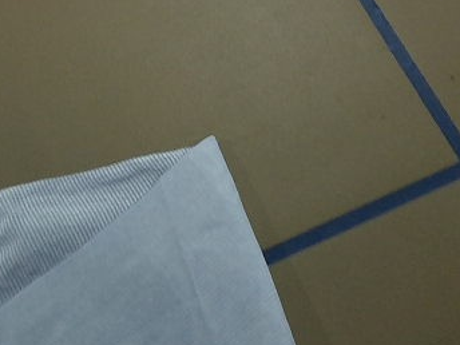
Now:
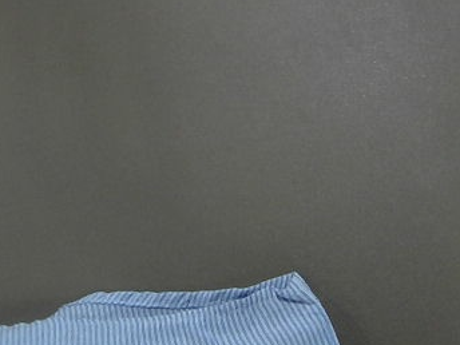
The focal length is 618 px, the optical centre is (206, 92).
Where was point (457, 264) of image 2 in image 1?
[276, 61]
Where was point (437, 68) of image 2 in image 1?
out of view
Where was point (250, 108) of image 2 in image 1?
out of view
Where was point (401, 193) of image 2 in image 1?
[239, 28]
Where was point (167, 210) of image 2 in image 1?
[90, 66]
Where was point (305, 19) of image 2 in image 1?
out of view
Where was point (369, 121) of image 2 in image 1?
out of view
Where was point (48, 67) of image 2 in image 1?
out of view
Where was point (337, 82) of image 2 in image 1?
out of view
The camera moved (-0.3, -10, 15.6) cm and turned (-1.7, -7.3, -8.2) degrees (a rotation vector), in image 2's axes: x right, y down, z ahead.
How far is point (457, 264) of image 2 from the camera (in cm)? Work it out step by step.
In image 1: (276, 61)
Lens distortion: small
Without the rotation = (276, 61) rotated by (1.7, 7.3, 8.2) degrees = (362, 58)
Shift in y = 58 − 264 = -206 px
Pixels from centre = 58 − 92 = -34 px
Depth = (focal length × move down − pixels from centre × move ahead) / shift = (618 × (-10) − (-34) × 15.6) / (-206) = (-6180 − (-530.4)) / (-206) = -5649.6 / (-206) = 27.4 cm
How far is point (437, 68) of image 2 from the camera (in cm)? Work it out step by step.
In image 1: out of view, so can't triangulate
Depth ≈ 31.5 cm
